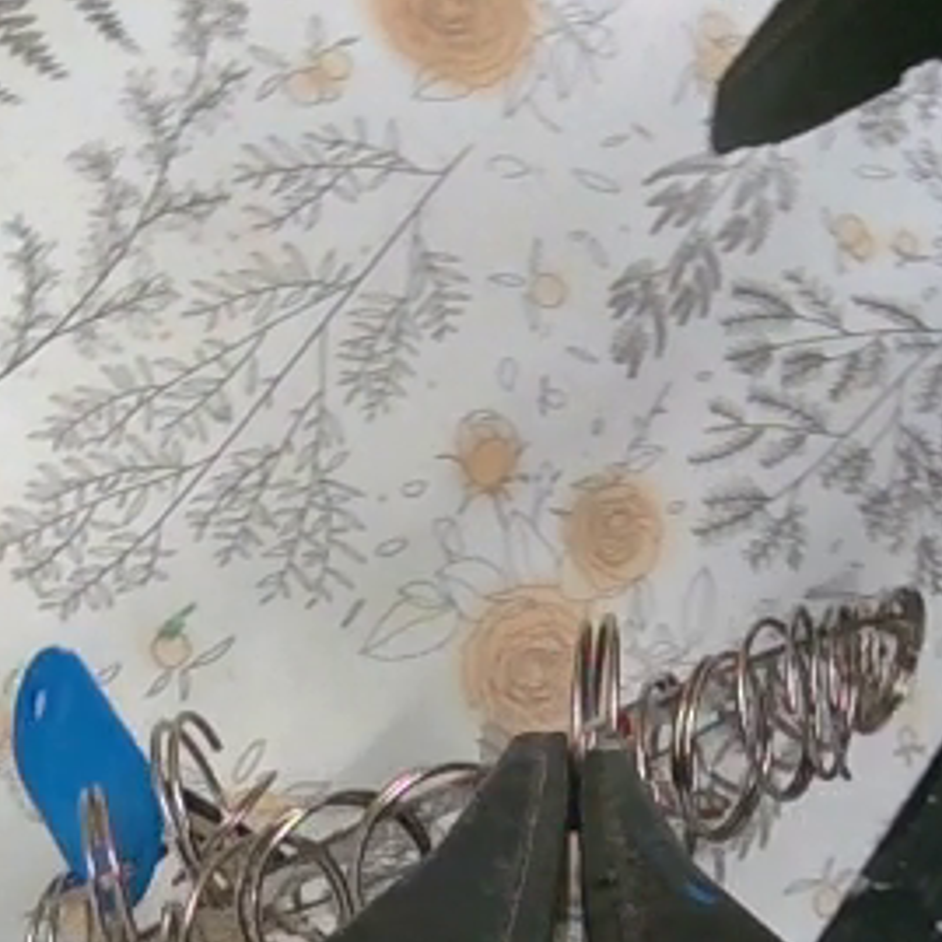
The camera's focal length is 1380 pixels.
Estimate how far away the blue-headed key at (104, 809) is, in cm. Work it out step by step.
Real span ≈ 5.5 cm
Edge pixels: (32, 664), (144, 890)
Span in pixels = √((144 − 32)² + (890 − 664)²) = 252 px
Distance from the camera = focal length × real span ÷ span in pixels = 1380 × 5.5 ÷ 252 = 30.1 cm
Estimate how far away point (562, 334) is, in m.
0.35
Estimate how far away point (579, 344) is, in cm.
35.6
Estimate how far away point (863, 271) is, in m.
0.40
